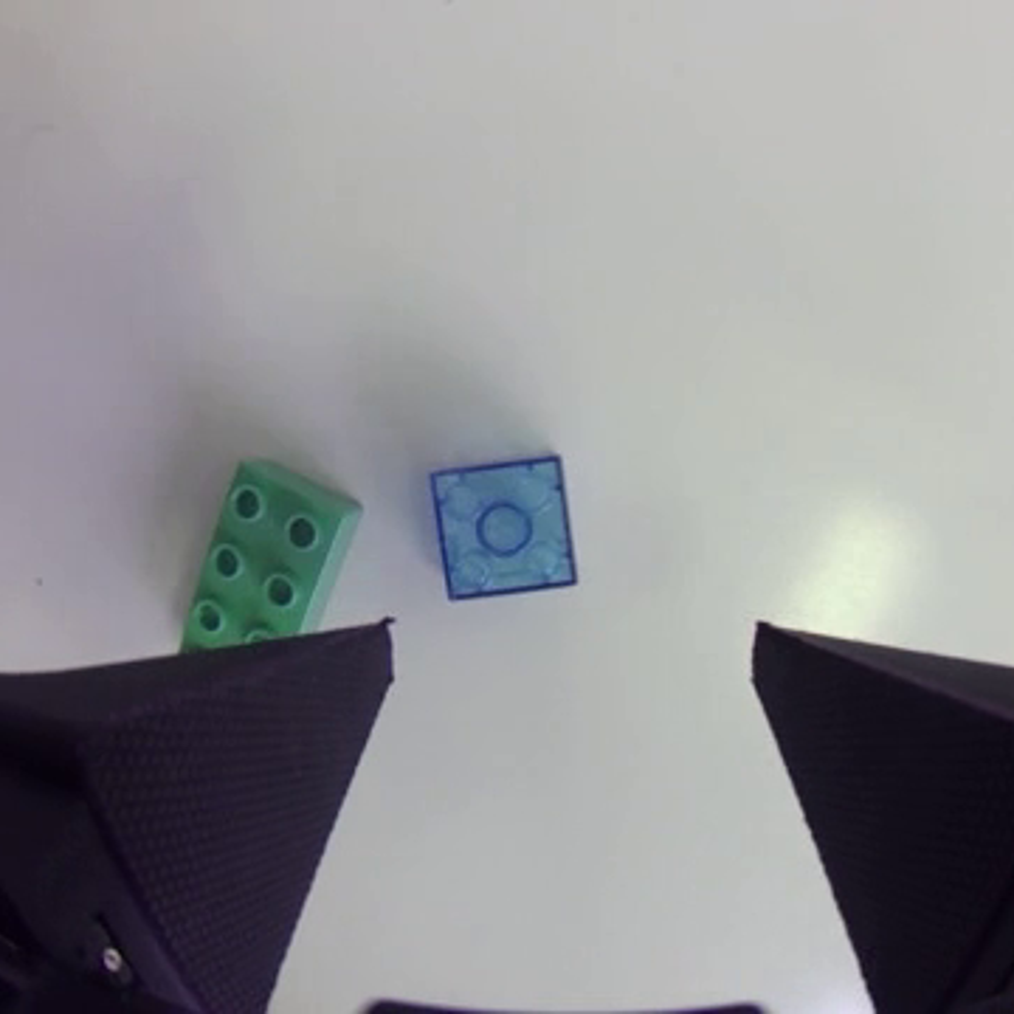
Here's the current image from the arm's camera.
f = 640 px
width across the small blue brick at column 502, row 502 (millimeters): 29
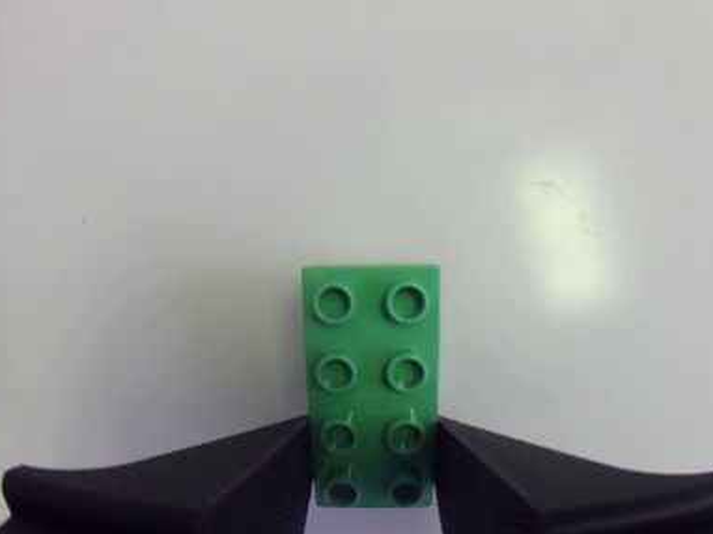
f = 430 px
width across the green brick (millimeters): 33
